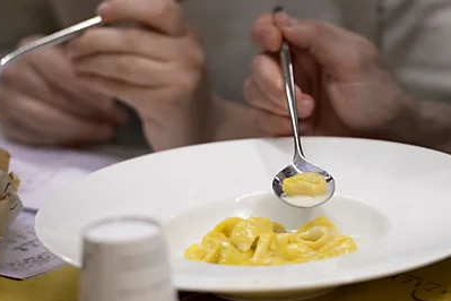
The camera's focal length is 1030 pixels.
depth of the metal spoon at (x=297, y=145)
In cm, please. Leave out the unit. 67.9
What depth would a depth sensor at the camera report for the spoon handle at (x=291, y=96) in cm? Leave out the unit. 70.7
How far does the camera sit from the surface at (x=436, y=105) in cm? Leave out the unit. 81.7
Camera-to-plate rim range in cm? Leave out the unit. 51.4
What's the distance to the surface at (x=148, y=226) from the camera position in cm? Leave out the unit. 47.5
